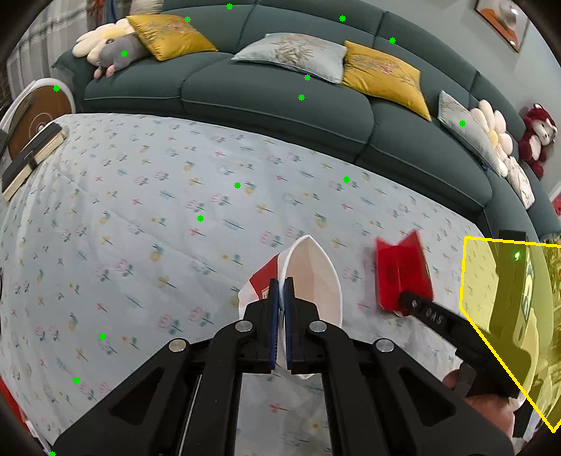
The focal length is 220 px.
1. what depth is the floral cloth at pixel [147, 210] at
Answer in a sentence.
The range from the camera to the floral cloth at pixel [147, 210] is 22.2 cm.
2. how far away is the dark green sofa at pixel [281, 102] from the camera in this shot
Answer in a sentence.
The dark green sofa at pixel [281, 102] lies at roughly 61.6 cm from the camera.
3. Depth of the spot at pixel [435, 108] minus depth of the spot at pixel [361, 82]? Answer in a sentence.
The difference in camera distance, the spot at pixel [435, 108] minus the spot at pixel [361, 82], is 14.9 cm.
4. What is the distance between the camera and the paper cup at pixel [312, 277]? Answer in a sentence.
From the lens, the paper cup at pixel [312, 277] is about 14.4 cm away.
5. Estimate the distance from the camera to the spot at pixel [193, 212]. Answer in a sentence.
The range from the camera to the spot at pixel [193, 212] is 23.4 cm.
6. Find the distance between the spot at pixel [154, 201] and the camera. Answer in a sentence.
The camera is separated from the spot at pixel [154, 201] by 23.0 cm.
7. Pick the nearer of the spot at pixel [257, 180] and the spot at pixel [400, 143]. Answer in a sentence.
Out of the spot at pixel [257, 180] and the spot at pixel [400, 143], closest to the camera is the spot at pixel [257, 180].
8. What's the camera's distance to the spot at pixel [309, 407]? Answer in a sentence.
The camera is separated from the spot at pixel [309, 407] by 14.5 cm.
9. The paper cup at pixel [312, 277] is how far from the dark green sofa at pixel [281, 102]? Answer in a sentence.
From the dark green sofa at pixel [281, 102] to the paper cup at pixel [312, 277] it is 64.5 cm.
